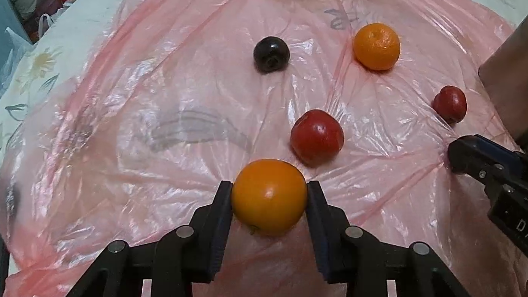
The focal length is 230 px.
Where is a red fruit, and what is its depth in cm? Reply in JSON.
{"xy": [315, 137], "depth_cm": 13.4}
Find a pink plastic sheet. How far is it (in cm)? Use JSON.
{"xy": [134, 144], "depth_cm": 13.6}
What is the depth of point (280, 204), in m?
0.10
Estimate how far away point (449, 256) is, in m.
0.10
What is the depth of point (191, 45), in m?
0.18
